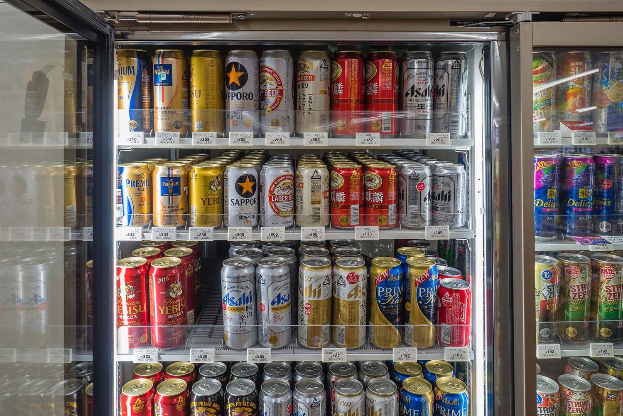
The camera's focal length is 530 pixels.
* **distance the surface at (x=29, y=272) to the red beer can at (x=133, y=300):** 7.3 inches
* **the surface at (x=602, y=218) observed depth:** 40.5 inches
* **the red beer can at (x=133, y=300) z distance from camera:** 39.3 inches
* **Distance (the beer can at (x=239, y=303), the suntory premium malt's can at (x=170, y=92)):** 16.4 inches
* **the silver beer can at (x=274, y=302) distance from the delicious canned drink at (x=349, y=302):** 5.5 inches
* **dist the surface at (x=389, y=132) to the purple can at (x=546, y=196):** 12.7 inches
